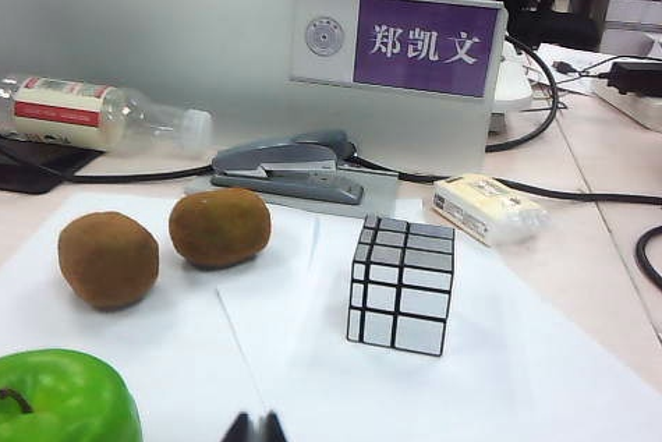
**Question:** Check this for me: is the kiwi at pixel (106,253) wider than 3 centimetres?
**Answer:** yes

**Question:** Direction in the image for moving the power strip to the kiwi? Answer up or down.
**Answer:** down

**Question:** In the photo, is the kiwi right or left of the power strip?
**Answer:** left

**Question:** Please say whether the grey stapler appears left or right of the power strip in the photo.
**Answer:** left

